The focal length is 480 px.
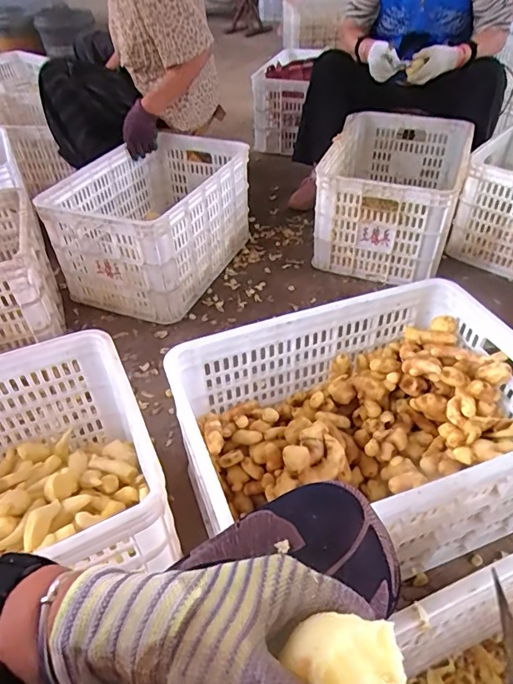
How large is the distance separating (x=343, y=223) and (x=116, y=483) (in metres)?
0.862

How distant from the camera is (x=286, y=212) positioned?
1730mm

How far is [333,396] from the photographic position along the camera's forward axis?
2.779 ft

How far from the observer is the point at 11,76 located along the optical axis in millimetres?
2168

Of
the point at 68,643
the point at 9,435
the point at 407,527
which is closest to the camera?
the point at 68,643

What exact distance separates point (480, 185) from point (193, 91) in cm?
84.8

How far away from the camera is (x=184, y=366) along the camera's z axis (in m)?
0.759

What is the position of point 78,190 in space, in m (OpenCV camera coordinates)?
(-0.462, -0.393, 1.249)

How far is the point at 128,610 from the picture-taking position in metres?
0.212

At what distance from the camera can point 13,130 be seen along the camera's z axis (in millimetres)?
1486

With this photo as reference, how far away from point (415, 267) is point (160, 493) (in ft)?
3.122

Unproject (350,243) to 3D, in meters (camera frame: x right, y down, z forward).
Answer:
(0.253, -0.266, 1.297)

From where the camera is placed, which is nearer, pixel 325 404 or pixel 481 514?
pixel 481 514

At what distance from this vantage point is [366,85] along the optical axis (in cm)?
150.7

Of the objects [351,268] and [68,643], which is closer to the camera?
[68,643]

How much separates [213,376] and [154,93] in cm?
97.6

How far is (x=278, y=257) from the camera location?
1.440m

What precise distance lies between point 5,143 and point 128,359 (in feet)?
2.744

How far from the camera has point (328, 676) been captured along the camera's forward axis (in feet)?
0.608

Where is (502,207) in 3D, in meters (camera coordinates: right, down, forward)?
(0.640, -0.350, 1.251)

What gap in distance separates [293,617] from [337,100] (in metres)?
1.636

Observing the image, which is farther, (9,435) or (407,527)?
(9,435)

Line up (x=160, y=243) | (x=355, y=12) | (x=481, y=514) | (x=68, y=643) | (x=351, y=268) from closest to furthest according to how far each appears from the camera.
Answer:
(x=68, y=643) < (x=481, y=514) < (x=160, y=243) < (x=351, y=268) < (x=355, y=12)
